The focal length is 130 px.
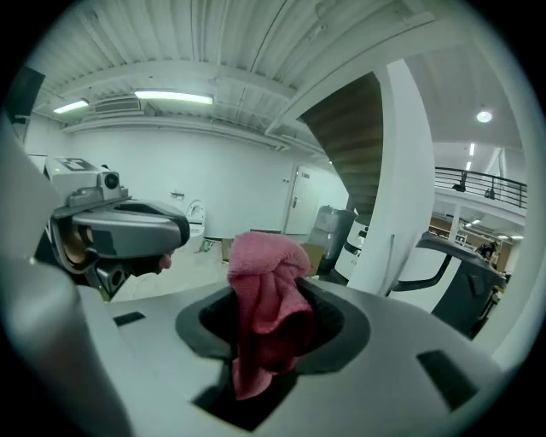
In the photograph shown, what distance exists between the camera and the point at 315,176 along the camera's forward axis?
368.5 cm

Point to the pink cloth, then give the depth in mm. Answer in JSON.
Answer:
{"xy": [269, 298], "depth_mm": 78}

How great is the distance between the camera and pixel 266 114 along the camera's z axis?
2059 mm

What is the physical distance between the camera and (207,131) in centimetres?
233.5

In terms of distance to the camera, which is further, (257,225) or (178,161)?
(257,225)

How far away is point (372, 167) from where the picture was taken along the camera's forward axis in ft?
5.52

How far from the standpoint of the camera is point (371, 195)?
2099mm

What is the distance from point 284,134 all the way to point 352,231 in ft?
7.61

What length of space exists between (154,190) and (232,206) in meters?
1.87

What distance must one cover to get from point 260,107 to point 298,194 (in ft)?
7.79

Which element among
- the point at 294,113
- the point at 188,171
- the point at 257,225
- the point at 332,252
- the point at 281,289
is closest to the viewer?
the point at 281,289

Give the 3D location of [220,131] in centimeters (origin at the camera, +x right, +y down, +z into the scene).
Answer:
(-106.5, -178.6, 229.2)

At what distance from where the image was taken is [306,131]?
2106mm

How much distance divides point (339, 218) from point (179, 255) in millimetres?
2966

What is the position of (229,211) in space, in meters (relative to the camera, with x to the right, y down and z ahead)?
(-1.016, -0.131, 3.045)

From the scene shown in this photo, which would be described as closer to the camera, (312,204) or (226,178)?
(226,178)

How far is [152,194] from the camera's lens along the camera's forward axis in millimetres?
2266

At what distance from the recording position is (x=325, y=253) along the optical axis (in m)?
2.02
